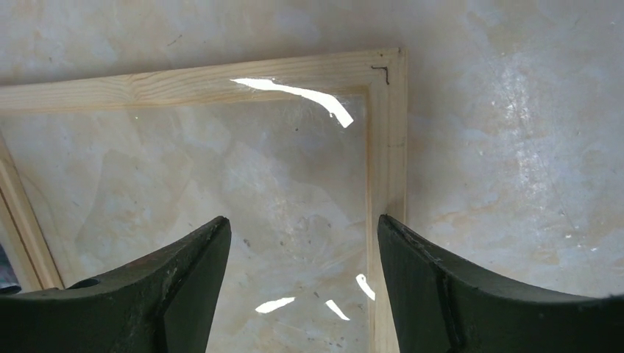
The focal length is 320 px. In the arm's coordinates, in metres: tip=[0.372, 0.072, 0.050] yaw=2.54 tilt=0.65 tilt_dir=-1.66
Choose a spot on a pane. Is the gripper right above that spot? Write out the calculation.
Pane: pixel (133, 173)
Where the gripper would land: (326, 197)
Offset right in the picture ≈ -0.141 m
Offset up in the picture ≈ -0.001 m
Picture right, in the arm's axes = (cos(yaw), sin(yaw)) = (cos(2.54), sin(2.54)) = (-0.824, 0.566)
Picture up, in the arm's axes = (-sin(yaw), cos(yaw)) = (-0.566, -0.824)
Move = offset right * picture right + offset up * picture up = -0.141 * (-0.824, 0.566) + (-0.001) * (-0.566, -0.824) = (0.117, -0.079) m
Target = tip + move = (0.372, 0.072) + (0.117, -0.079) = (0.489, -0.007) m
Length of the move = sqrt(0.117^2 + (-0.079)^2) = 0.141 m
Lined up (within 0.02 m)? 0.141 >= 0.02, so no
